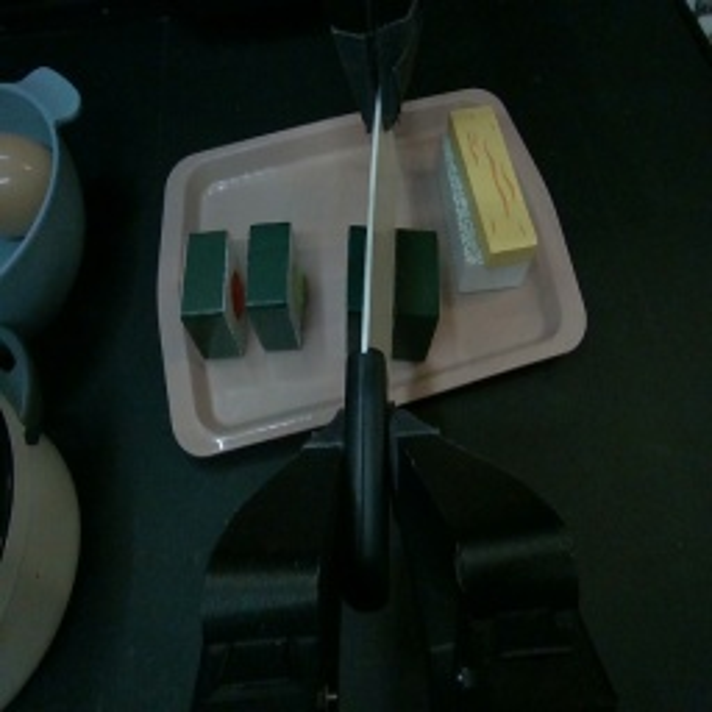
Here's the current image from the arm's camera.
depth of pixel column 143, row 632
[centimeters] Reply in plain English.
Relative to the camera, pixel column 143, row 632 sits at a depth of 22.7 cm.
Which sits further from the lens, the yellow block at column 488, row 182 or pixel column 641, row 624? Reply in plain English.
Comparing the yellow block at column 488, row 182 and pixel column 641, row 624, the more distant object is the yellow block at column 488, row 182.
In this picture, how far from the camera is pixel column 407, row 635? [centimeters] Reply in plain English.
From the viewpoint of this photo, pixel column 407, row 635 is 22.5 cm away.
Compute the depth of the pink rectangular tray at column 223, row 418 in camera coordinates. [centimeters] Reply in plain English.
Measured from the camera, the pink rectangular tray at column 223, row 418 is 26.4 cm away.
